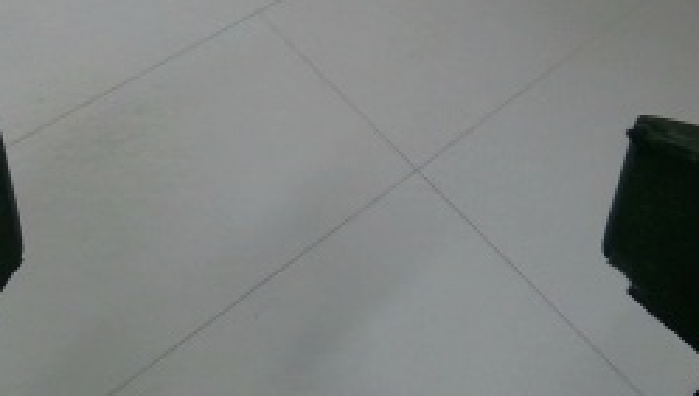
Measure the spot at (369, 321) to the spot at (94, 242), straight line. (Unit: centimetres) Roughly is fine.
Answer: 9 cm.
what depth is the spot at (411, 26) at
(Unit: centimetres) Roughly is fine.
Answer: 26 cm.
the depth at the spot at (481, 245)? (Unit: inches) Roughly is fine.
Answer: 8 in.
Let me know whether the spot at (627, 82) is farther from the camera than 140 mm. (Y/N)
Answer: Y.
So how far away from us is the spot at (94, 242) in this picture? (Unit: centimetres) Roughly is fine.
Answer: 19 cm.
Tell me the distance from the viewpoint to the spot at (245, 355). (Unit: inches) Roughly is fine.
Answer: 7 in.
